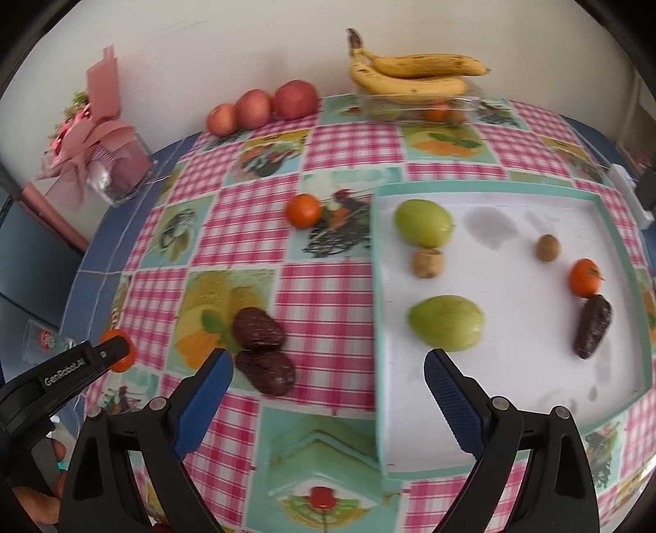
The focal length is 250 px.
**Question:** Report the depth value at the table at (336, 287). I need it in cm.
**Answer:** 21.4 cm.

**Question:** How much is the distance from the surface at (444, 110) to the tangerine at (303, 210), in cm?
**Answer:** 25.9 cm.

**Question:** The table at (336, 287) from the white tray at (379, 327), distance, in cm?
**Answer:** 6.3 cm.

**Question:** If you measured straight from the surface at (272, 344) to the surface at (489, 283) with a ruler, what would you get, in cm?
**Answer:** 18.3 cm.

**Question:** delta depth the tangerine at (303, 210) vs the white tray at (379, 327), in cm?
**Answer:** 6.6 cm.

